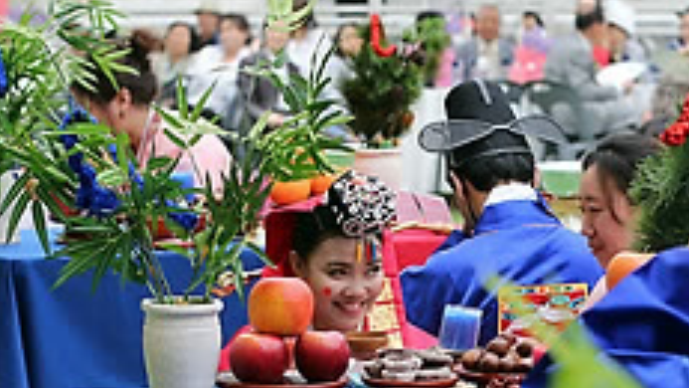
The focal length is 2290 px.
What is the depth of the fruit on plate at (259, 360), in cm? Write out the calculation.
Opposite edges: (227, 357), (290, 357)
Real size ≈ 9.7 cm
Apparent size = 290 - 227 = 63 px
Depth = focal length × real size / apparent size = 2290 × 9.7 / 63 = 352.6 cm
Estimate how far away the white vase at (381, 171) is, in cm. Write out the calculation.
Opposite edges: (352, 168), (402, 168)
Real size ≈ 15.2 cm
Apparent size = 402 - 352 = 50 px
Depth = focal length × real size / apparent size = 2290 × 15.2 / 50 = 696.2 cm
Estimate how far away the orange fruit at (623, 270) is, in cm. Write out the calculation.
Opposite edges: (605, 289), (652, 254)
Real size ≈ 8.4 cm
Apparent size = √((652 - 605)² + (289 - 254)²) = 59 px
Depth = focal length × real size / apparent size = 2290 × 8.4 / 59 = 326.0 cm
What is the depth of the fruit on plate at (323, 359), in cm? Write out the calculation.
Opposite edges: (294, 356), (351, 356)
Real size ≈ 8.7 cm
Apparent size = 351 - 294 = 57 px
Depth = focal length × real size / apparent size = 2290 × 8.7 / 57 = 349.5 cm
